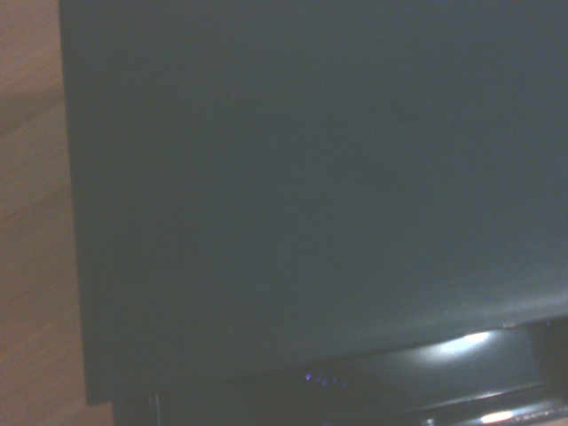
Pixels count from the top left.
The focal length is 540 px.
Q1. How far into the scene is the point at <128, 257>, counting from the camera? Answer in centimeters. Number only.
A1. 13.3

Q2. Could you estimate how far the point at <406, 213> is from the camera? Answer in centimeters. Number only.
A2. 14.1

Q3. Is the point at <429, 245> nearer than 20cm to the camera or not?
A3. Yes.

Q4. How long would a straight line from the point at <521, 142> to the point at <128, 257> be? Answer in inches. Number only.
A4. 4.3

